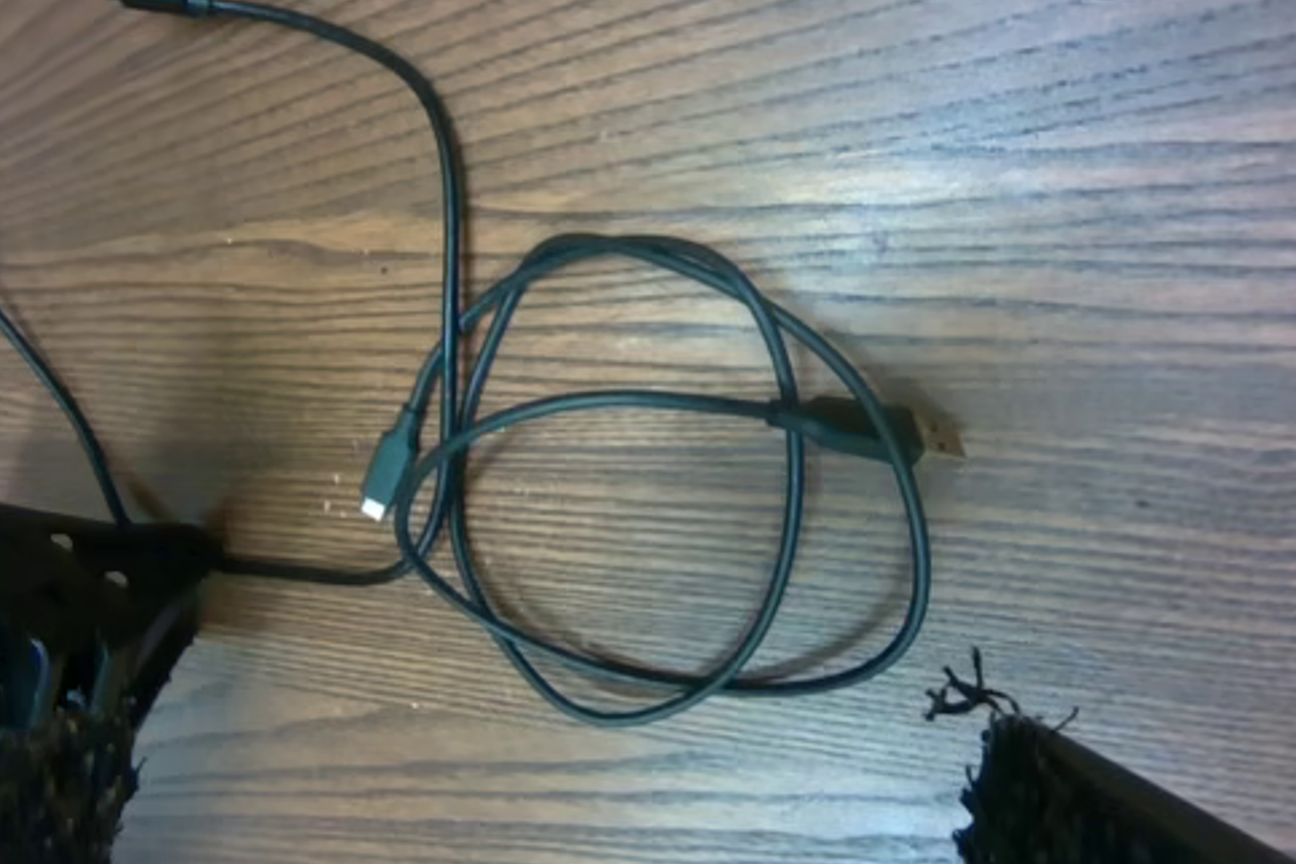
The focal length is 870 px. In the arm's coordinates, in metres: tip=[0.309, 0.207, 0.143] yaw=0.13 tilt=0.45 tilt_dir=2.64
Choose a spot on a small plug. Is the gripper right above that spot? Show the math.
Small plug: pixel (395, 452)
Spot straight below the gripper: (768, 481)
Gap right in the picture ≈ -0.115 m
Gap up in the picture ≈ 0.000 m
Picture right, in the arm's axes = (cos(yaw), sin(yaw)) = (cos(0.13), sin(0.13)) = (0.992, 0.130)
Picture up, in the arm's axes = (-sin(yaw), cos(yaw)) = (-0.130, 0.992)
Move = gap right · picture right + gap up · picture up = -0.115 · (0.992, 0.130) + 0.000 · (-0.130, 0.992) = (-0.114, -0.015) m
Target = tip + move = (0.309, 0.207) + (-0.114, -0.015) = (0.195, 0.192) m
Distance to move = √((-0.114)² + (-0.015)²) = 0.115 m
Lined up (within 0.02 m)? 0.115 ≥ 0.02, so no
